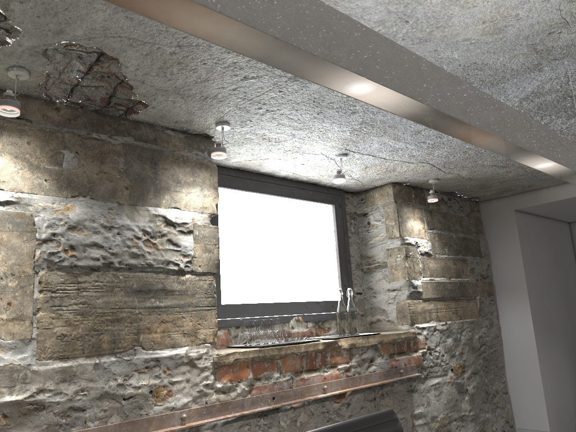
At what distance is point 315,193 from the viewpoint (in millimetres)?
3610

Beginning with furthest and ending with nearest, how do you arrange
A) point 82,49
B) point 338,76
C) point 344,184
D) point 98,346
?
point 344,184 → point 98,346 → point 82,49 → point 338,76

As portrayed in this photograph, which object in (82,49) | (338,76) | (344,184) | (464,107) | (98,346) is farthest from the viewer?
(344,184)

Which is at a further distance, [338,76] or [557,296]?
[557,296]

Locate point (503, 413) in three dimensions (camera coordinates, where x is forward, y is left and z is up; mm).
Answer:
(4127, -1785, -1636)

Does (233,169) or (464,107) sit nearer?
(464,107)

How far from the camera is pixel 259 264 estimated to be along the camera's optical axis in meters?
3.16

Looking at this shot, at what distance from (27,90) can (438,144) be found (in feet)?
7.01

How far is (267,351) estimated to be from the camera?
254 cm

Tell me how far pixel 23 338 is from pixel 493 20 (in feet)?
6.57

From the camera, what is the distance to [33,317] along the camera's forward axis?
186 cm

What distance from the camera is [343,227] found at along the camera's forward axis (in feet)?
12.3

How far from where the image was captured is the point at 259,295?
3108mm

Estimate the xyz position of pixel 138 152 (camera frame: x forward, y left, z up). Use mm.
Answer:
(2286, 684, 293)

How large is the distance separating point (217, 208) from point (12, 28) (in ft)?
5.14

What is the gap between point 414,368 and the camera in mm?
3349

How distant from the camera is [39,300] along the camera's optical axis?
1.88 metres

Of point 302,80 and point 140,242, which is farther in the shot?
point 140,242

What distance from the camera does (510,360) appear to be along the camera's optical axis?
4.29 meters

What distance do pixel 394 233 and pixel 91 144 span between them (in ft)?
7.36

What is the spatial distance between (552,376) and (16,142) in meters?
4.37

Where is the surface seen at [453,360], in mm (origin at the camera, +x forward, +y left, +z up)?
(3758, -1244, -1087)

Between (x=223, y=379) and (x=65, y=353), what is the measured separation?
0.74 m
